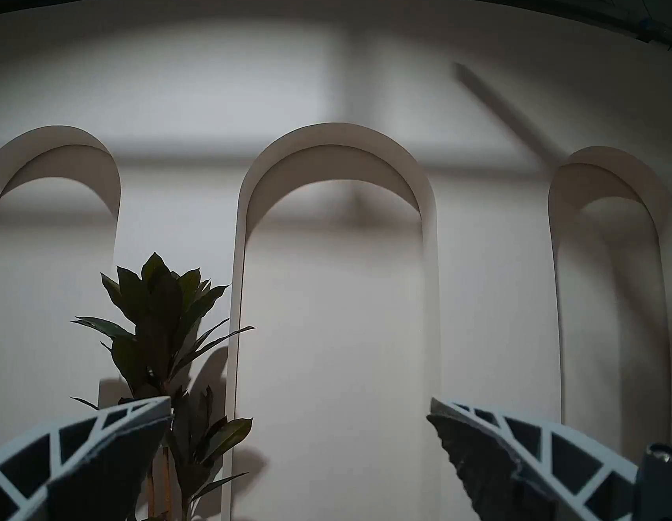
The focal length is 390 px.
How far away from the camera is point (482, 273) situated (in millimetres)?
1527

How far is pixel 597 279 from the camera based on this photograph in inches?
69.79

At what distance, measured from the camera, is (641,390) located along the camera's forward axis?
65.04 inches

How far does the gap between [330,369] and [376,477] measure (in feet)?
1.568

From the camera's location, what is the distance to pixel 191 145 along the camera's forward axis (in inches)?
61.50

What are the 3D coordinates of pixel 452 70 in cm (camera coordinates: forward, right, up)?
(176.0, 53.6, 87.2)

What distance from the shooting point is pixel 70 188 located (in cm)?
165.6

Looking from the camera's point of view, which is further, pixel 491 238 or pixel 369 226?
pixel 369 226

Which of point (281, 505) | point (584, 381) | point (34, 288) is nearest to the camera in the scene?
point (281, 505)

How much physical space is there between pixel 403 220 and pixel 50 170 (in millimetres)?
1701

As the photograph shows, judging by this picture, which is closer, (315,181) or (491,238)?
(491,238)

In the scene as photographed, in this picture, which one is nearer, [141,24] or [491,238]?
[491,238]

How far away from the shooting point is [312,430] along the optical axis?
4.930 ft

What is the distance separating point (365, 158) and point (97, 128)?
1.206 meters

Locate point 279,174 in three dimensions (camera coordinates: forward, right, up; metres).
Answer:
(1.768, -0.256, 0.399)

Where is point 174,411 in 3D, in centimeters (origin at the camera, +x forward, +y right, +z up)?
(118.3, -53.3, -49.8)

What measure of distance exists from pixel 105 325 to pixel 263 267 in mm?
701

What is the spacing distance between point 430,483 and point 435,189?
1.176 meters

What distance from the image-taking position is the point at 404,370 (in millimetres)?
1593

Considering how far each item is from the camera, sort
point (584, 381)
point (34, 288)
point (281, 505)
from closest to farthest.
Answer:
point (281, 505)
point (34, 288)
point (584, 381)

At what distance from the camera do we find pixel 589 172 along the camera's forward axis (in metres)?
1.918

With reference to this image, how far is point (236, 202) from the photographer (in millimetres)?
1514

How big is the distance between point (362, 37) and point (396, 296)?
1199 mm
